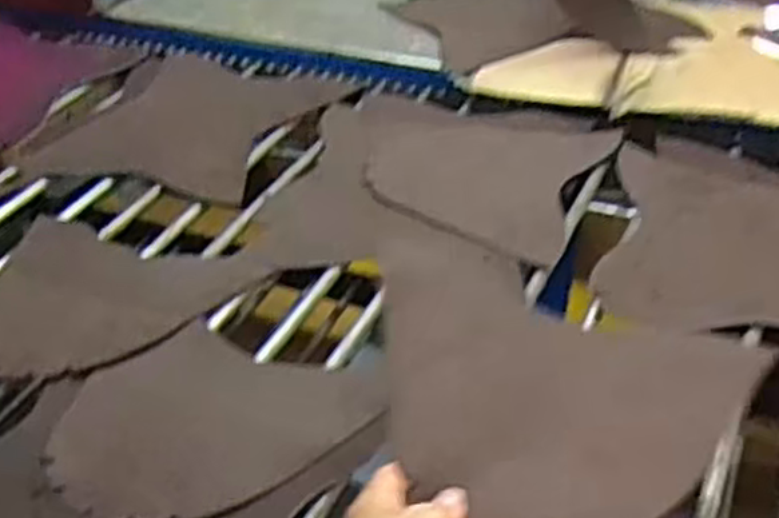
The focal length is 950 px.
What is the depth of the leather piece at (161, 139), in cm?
108.1
